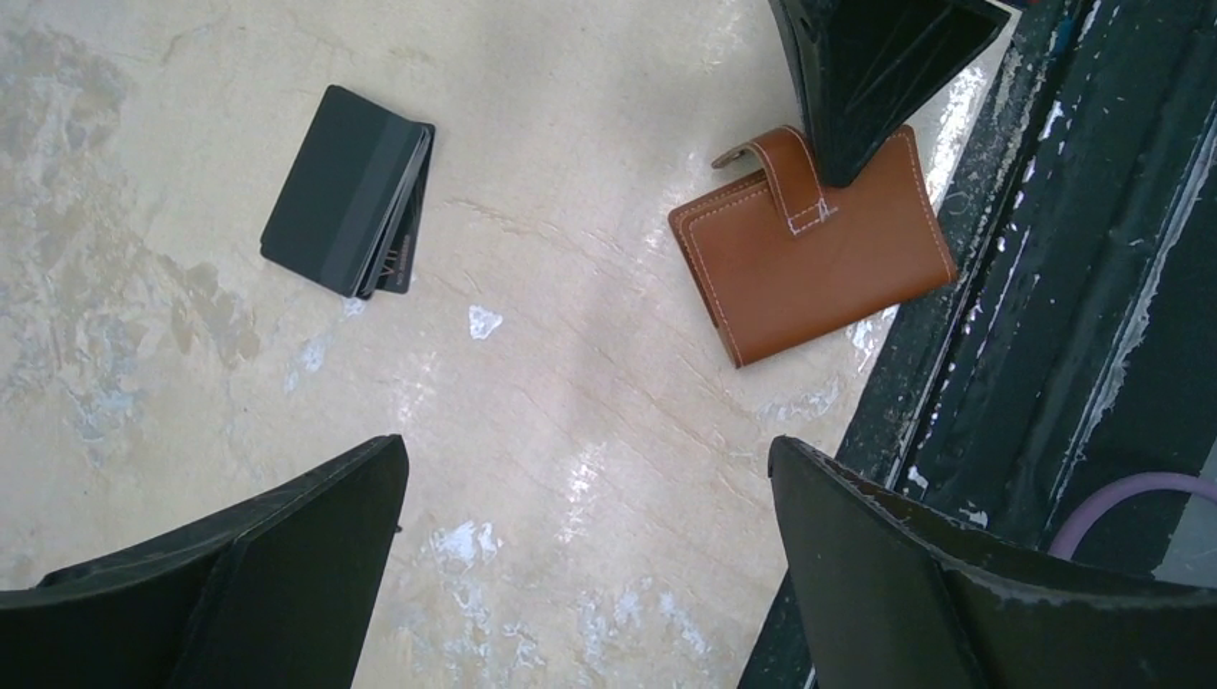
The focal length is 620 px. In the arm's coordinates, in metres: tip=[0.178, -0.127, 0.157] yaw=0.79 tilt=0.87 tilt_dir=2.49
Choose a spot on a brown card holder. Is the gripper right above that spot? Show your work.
Brown card holder: pixel (808, 254)
Going straight down, the gripper lands at: (647, 405)
Offset right in the image ≈ 0.072 m
Offset up in the image ≈ 0.067 m
Image right, in the arm's axes = (cos(yaw), sin(yaw)) = (cos(0.79), sin(0.79)) = (0.704, 0.710)
Image up, in the arm's axes = (-sin(yaw), cos(yaw)) = (-0.710, 0.704)
Move = offset right * image right + offset up * image up = 0.072 * (0.704, 0.710) + 0.067 * (-0.710, 0.704) = (0.003, 0.098) m
New position = tip + move = (0.178, -0.127) + (0.003, 0.098) = (0.181, -0.029) m
Length of the move = sqrt(0.003^2 + 0.098^2) = 0.098 m
Lined up (within 0.02 m)? 0.098 >= 0.02, so no
